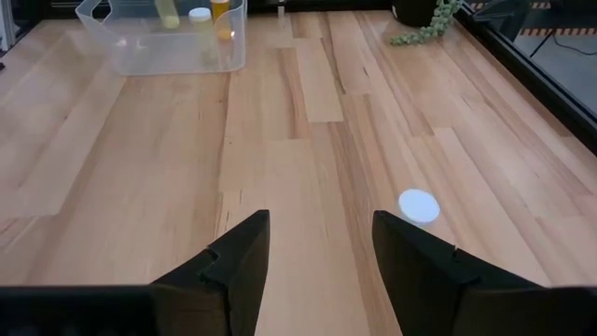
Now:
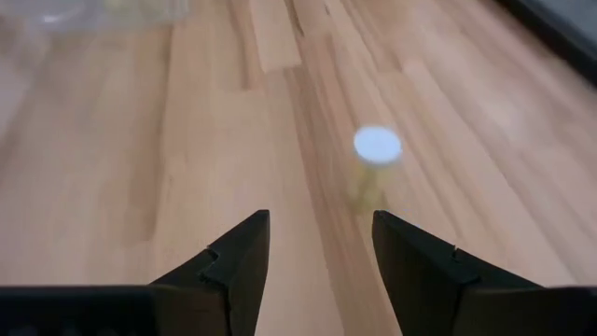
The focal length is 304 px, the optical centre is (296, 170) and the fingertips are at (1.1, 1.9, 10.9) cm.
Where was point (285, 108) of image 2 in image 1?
[329, 159]
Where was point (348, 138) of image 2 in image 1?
[384, 191]
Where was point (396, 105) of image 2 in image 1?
[427, 165]
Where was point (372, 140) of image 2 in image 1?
[414, 200]
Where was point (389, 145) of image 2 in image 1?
[428, 207]
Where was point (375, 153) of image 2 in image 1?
[417, 213]
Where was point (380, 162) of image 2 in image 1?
[421, 221]
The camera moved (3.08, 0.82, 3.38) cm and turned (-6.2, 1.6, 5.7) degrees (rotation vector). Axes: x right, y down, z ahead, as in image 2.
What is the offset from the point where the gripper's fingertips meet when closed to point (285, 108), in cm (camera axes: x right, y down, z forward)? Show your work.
Same point in image 1: (329, 159)
Lens distortion: small
Without the rotation = (329, 159) rotated by (6.2, -1.6, -5.7) degrees = (318, 123)
Shift in x = 318 − 285 = 33 px
Pixels from centre = 318 − 296 = 22 px
Depth = (focal length × move right − pixels from centre × move ahead) / shift = (304 × 3.08 − 22 × 3.38) / 33 = (936.32 − 74.36) / 33 = 861.96 / 33 = 26.1 cm
Right of the camera = (x − centre x) × depth / focal length = (285 − 296) × 26.1 / 304 = -0.9 cm
Down from the camera = (y − centre y) × depth / focal length = (108 − 170) × 26.1 / 304 = -5.3 cm
From the fingertips = (right, down, depth) − fingertips = (-0.9, -5.3, 26.1) − (1.1, 1.9, 10.9) = (-2.0, -7.2, 15.2) cm
Between the fingers? no
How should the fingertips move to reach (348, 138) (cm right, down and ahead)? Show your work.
Same point in image 1: (384, 191)
Lens distortion: small
Without the rotation = (384, 191) rotated by (6.2, -1.6, -5.7) degrees = (375, 150)
Shift in x = 375 − 348 = 27 px
Pixels from centre = 375 − 296 = 79 px
Depth = (focal length × move right − pixels from centre × move ahead) / shift = (304 × 3.08 − 79 × 3.38) / 27 = (936.32 − 267.02) / 27 = 669.3 / 27 = 24.8 cm
Right of the camera = (x − centre x) × depth / focal length = (348 − 296) × 24.8 / 304 = 4.2 cm
Down from the camera = (y − centre y) × depth / focal length = (138 − 170) × 24.8 / 304 = -2.6 cm
From the fingertips = (right, down, depth) − fingertips = (4.2, -2.6, 24.8) − (1.1, 1.9, 10.9) = (3.1, -4.5, 13.9) cm
Between the fingers? no
